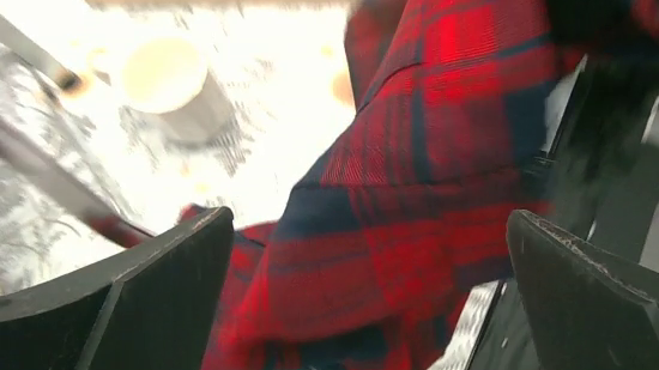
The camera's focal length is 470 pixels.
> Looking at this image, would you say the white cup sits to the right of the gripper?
no
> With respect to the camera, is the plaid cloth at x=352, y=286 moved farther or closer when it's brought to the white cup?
farther
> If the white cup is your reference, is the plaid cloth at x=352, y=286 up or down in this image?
down
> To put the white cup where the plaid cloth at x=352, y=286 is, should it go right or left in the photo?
right
